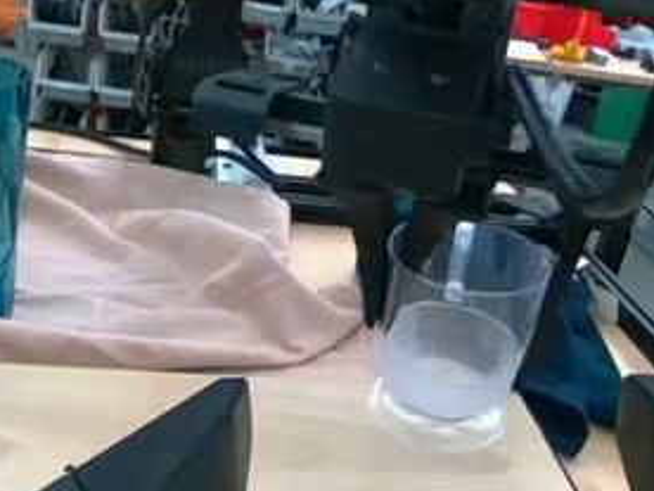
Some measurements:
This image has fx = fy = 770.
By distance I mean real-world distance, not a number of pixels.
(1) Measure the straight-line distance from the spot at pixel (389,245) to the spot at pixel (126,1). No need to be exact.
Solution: 80 inches
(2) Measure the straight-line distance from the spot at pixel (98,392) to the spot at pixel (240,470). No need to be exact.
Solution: 12 inches
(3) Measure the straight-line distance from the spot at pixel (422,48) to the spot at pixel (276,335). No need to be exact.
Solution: 11 inches
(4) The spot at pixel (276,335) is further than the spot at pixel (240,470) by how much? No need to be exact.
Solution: 16 inches
